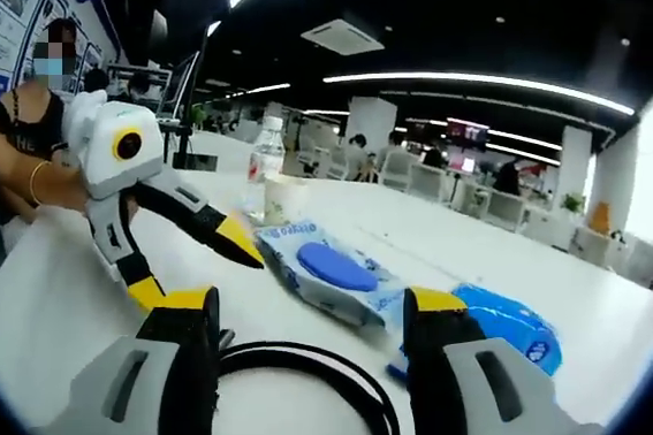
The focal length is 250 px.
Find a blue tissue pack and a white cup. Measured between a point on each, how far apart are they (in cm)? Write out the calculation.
Blue tissue pack: pixel (332, 275), depth: about 24.1 cm
White cup: pixel (286, 192), depth: about 35.7 cm
Difference in the image plane: about 9.9 cm
Depth difference = 35.7 - 24.1 = 11.6 cm
Total distance = sqrt(difference in the image plane^2 + depth difference^2) = sqrt(9.9^2 + 11.6^2) = 15.3 cm
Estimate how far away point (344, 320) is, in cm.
19.9
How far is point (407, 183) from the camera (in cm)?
270.1
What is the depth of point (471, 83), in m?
3.692
